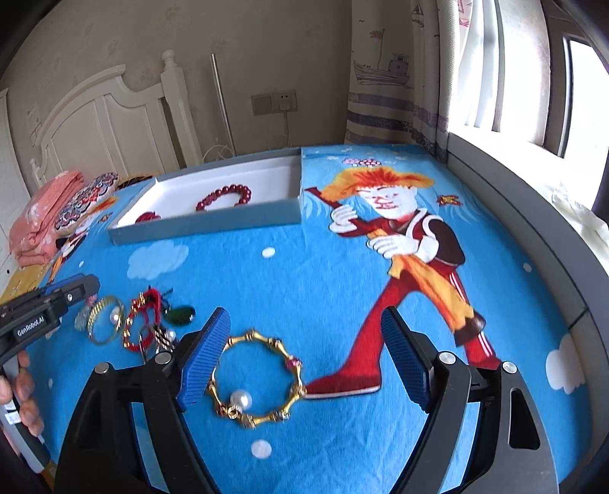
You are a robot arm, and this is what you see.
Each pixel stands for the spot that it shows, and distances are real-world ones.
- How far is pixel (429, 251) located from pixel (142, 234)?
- 34.6 centimeters
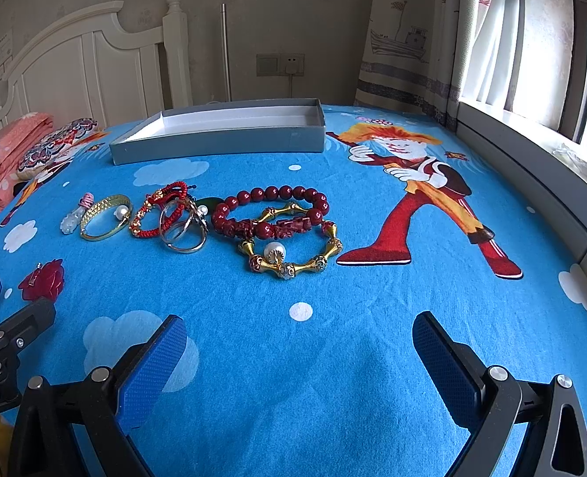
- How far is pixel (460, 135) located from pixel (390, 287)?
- 41.0 centimeters
